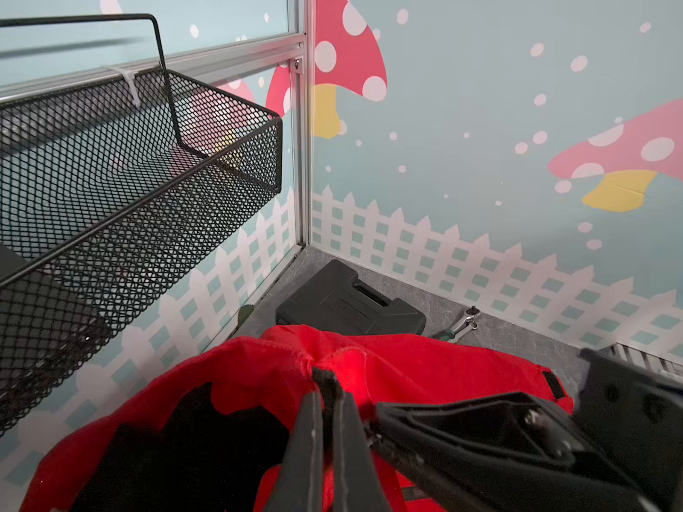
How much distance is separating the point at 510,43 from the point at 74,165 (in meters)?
0.56

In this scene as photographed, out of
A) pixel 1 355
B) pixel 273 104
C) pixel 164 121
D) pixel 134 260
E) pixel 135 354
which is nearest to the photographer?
pixel 1 355

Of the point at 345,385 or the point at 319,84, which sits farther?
the point at 319,84

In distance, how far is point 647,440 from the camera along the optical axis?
89mm

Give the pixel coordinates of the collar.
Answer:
[355,354]

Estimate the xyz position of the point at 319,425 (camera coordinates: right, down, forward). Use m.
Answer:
(-0.006, 0.045, 0.082)

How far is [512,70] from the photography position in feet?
1.44

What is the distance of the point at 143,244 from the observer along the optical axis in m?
0.17

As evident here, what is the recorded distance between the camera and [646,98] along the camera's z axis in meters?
0.40

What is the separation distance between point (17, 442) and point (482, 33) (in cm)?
76.3

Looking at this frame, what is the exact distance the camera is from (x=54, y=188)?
244 millimetres

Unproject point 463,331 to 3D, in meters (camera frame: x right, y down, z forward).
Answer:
(0.248, 0.144, 0.607)

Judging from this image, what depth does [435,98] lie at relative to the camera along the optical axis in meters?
0.50

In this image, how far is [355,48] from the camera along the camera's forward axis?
1.650 feet

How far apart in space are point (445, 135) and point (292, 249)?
1.479 ft

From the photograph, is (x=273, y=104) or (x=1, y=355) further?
(x=273, y=104)

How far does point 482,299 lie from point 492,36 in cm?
49.0

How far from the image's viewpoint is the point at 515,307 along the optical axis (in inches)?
26.27
